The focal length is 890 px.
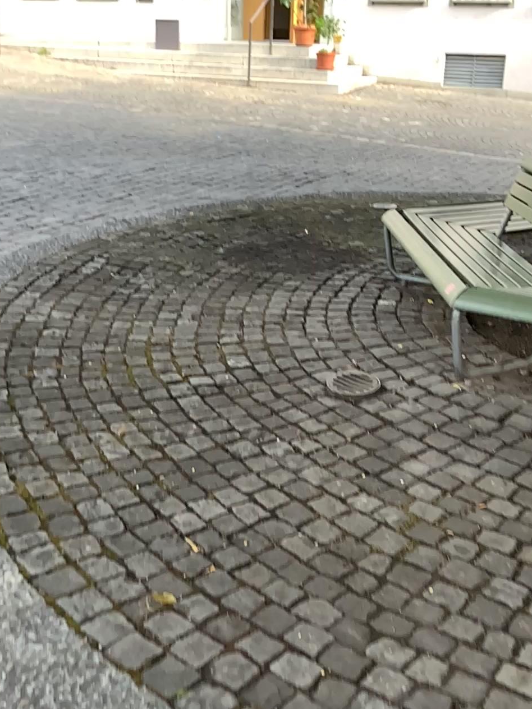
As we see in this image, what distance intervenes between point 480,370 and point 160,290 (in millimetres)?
1641

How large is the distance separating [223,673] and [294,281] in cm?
289

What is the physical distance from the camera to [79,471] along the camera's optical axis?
8.67 ft

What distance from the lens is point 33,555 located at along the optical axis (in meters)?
2.22

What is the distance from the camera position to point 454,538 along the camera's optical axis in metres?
2.40

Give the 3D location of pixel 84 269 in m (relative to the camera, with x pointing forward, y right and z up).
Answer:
(4.56, -0.93, 0.44)

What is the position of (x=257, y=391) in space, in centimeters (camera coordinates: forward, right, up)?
(328, -3, -14)

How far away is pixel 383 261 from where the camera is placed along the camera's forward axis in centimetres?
495

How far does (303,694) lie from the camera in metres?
1.84

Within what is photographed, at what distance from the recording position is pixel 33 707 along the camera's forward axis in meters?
1.76

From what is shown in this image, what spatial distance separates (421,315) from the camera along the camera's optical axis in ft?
13.4

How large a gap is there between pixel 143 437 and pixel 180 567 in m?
0.73

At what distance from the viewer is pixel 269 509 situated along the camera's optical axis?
252 centimetres

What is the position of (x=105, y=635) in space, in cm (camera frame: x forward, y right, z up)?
(196, -35, -61)

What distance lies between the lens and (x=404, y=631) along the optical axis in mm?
2051
